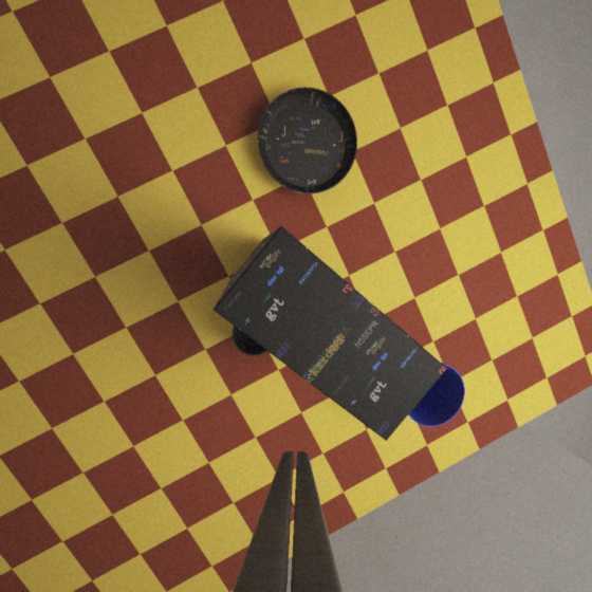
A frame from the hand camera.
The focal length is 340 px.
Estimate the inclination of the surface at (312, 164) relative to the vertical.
90°
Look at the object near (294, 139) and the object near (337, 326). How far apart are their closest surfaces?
0.051 m
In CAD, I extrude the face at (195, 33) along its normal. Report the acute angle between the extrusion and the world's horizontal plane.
90°
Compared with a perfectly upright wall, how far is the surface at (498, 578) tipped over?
0°
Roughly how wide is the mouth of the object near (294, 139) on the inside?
0.091 m
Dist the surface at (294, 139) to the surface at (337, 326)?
0.230 m
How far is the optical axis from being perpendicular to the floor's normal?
79°
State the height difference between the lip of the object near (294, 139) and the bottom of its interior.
0.013 m
